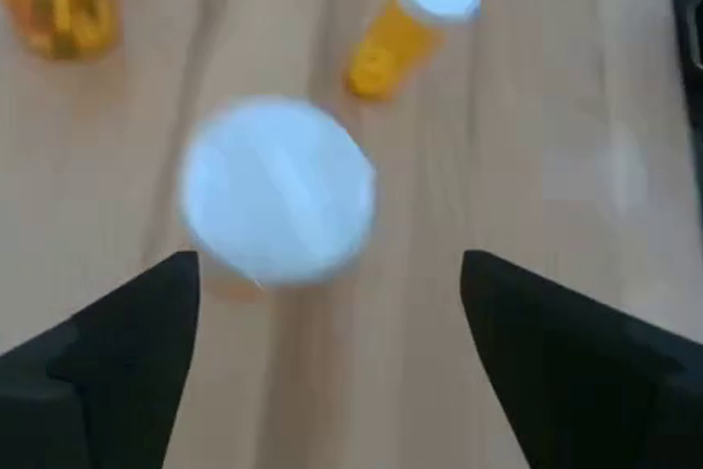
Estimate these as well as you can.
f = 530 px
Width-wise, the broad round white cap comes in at 5 centimeters.
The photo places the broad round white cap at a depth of 12 centimeters.
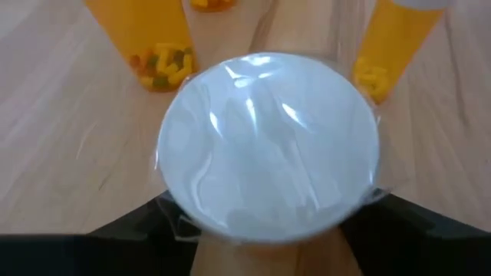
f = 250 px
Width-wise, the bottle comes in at 7 centimeters.
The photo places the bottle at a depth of 7 centimeters.
